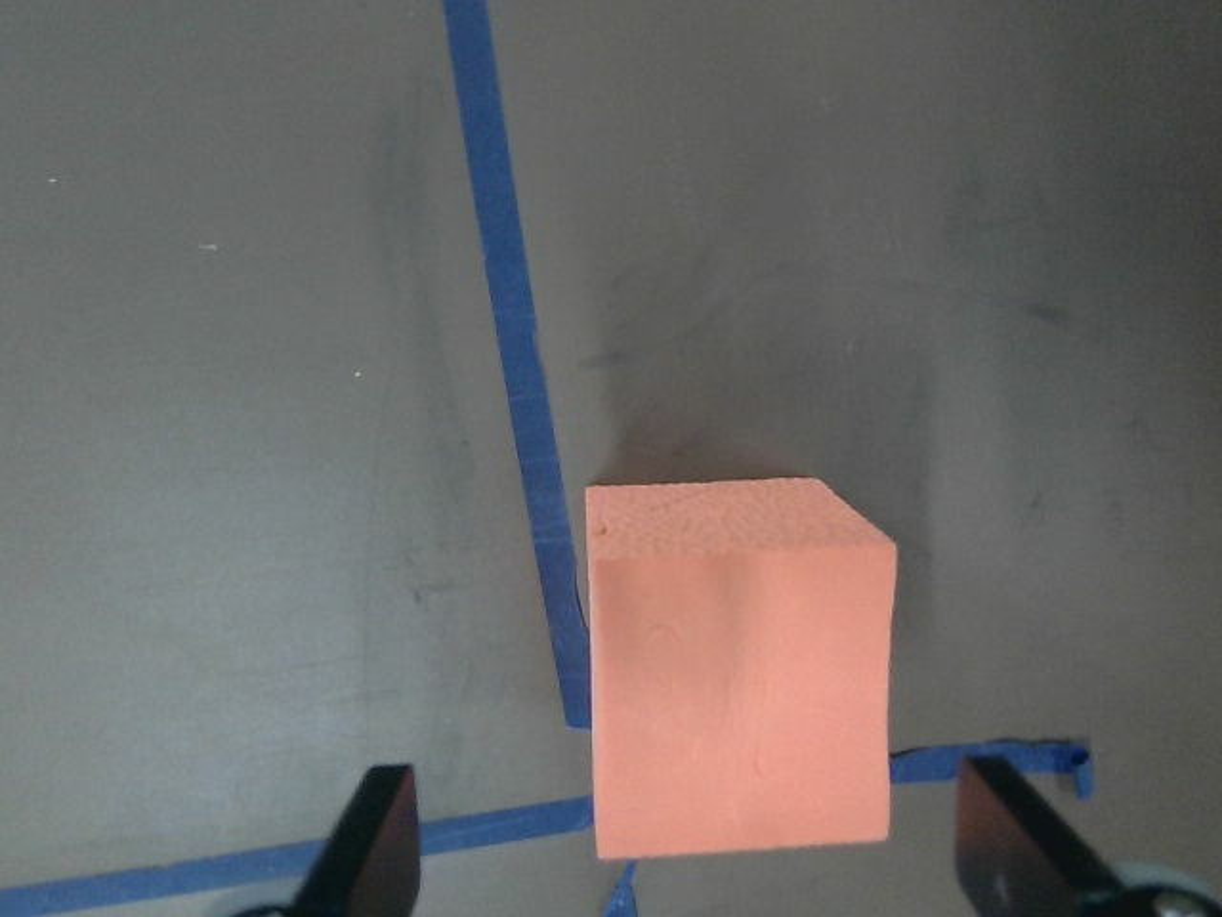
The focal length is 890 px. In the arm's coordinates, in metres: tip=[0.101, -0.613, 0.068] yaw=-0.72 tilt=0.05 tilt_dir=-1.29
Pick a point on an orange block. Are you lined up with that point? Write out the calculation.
Orange block: pixel (741, 667)
Spot straight below the gripper: (673, 747)
Offset right in the image: about 0.014 m
Offset up in the image: about 0.016 m
Image right, in the arm's axes = (cos(yaw), sin(yaw)) = (cos(-0.72), sin(-0.72)) = (0.752, -0.659)
Image up, in the arm's axes = (-sin(yaw), cos(yaw)) = (0.659, 0.752)
Move = offset right * image right + offset up * image up = 0.014 * (0.752, -0.659) + 0.016 * (0.659, 0.752) = (0.021, 0.003) m
New position = tip + move = (0.101, -0.613) + (0.021, 0.003) = (0.122, -0.610) m
Distance to move = sqrt(0.021^2 + 0.003^2) = 0.021 m
Lined up (within 0.02 m)? 0.021 >= 0.02, so no
